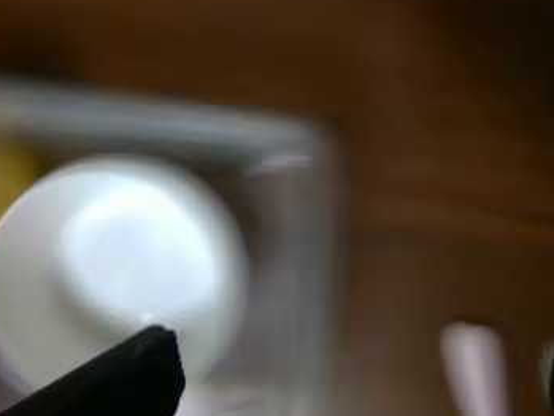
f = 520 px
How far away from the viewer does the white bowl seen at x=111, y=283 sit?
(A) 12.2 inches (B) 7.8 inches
A
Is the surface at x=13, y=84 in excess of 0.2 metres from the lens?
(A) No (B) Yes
B
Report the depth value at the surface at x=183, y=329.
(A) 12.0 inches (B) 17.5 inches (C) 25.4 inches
A
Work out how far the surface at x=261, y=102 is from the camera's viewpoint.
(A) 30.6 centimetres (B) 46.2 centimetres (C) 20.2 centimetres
A
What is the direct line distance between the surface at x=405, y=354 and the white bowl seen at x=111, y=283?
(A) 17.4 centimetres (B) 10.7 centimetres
A
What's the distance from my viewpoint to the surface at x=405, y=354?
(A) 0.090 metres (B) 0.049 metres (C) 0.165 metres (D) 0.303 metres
D
